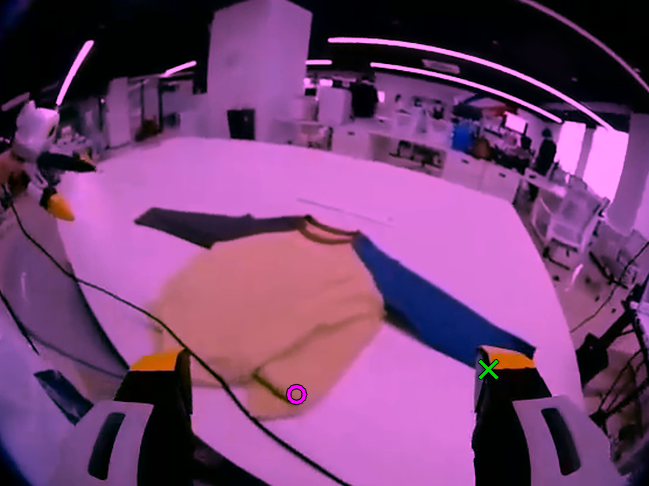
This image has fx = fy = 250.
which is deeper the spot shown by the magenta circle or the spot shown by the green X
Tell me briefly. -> That would be the spot shown by the magenta circle.
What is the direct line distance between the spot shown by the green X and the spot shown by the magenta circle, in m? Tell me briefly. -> Around 0.22 m, point to point.
